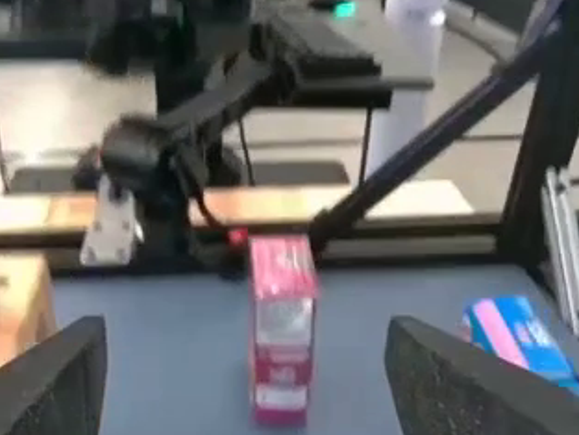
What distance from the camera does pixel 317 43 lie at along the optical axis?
981 millimetres

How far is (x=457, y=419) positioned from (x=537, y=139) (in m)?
0.541

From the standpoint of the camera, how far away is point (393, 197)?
2.426 ft

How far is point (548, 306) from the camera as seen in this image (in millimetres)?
587

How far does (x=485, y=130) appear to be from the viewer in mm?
3054

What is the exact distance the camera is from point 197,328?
0.527 meters

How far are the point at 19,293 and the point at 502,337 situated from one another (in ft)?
0.878

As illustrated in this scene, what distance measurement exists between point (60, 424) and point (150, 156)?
0.464 m

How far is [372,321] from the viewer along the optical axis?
551 mm

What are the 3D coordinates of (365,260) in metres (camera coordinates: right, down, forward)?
(0.073, 0.043, 0.617)

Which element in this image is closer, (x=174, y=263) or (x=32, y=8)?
(x=174, y=263)

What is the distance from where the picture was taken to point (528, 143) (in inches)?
23.19

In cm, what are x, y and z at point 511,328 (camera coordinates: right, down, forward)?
(12.4, 6.4, 36.3)

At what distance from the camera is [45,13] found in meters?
0.908

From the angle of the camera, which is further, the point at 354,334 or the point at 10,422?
the point at 354,334

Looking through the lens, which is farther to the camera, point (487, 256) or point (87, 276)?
point (487, 256)

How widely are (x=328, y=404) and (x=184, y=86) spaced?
0.318 metres

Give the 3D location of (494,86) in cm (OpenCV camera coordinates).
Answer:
(17.1, -11.1, 54.6)

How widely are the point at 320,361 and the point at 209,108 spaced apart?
27.0 cm

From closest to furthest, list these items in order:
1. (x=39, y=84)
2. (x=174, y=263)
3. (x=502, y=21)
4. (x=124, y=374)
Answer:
(x=124, y=374) → (x=174, y=263) → (x=39, y=84) → (x=502, y=21)

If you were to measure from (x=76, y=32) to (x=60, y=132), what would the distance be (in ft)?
6.395

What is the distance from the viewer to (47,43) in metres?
0.868

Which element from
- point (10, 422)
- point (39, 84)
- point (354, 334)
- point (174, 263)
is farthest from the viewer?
point (39, 84)
